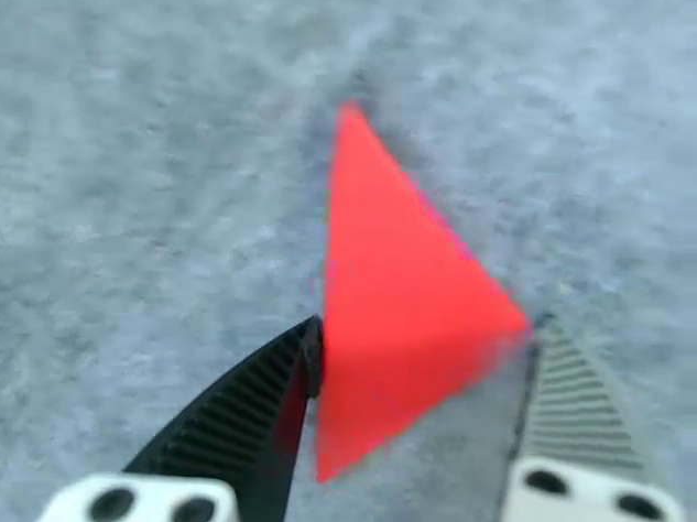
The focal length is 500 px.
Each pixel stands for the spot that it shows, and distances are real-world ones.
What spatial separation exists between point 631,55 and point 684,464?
0.105 m

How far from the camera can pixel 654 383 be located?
0.388 feet

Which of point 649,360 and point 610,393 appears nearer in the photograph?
point 610,393

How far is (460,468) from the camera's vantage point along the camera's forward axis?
0.129m

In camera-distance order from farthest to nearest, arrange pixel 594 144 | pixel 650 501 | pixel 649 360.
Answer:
pixel 649 360
pixel 594 144
pixel 650 501

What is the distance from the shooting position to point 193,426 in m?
0.091

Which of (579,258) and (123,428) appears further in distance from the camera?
(123,428)

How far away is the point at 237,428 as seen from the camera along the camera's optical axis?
0.302 feet

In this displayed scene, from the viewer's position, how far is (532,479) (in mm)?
75

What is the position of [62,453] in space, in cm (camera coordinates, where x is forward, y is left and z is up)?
(13.0, 7.5, -5.0)

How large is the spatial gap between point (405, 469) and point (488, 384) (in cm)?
3.2

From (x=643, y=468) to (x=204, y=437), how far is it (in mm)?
73

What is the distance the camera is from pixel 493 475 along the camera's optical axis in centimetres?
13.0

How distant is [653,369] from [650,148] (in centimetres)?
5.3

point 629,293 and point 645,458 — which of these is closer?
point 645,458

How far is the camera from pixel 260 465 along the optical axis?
85 millimetres

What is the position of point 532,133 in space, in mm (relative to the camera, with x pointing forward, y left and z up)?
(95, -35, 24)

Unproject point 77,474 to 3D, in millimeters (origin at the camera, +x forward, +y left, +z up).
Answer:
(132, 72, -57)

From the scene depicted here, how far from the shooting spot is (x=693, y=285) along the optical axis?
0.351ft

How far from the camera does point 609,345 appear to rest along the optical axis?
11.4 cm

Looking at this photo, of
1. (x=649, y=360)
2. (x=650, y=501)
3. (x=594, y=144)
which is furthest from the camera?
(x=649, y=360)

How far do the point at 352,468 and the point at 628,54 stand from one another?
0.363ft

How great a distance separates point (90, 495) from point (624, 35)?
114mm
